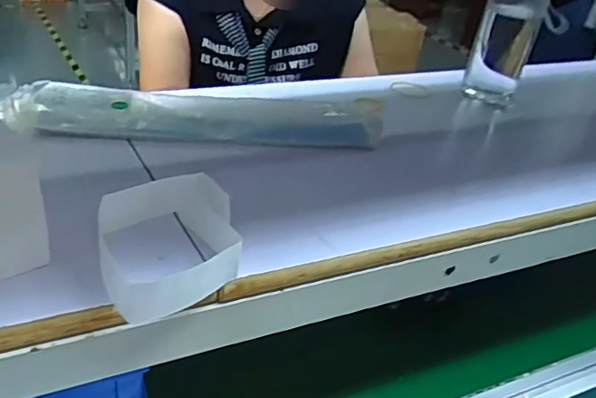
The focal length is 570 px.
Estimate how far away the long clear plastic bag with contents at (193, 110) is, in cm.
52.3
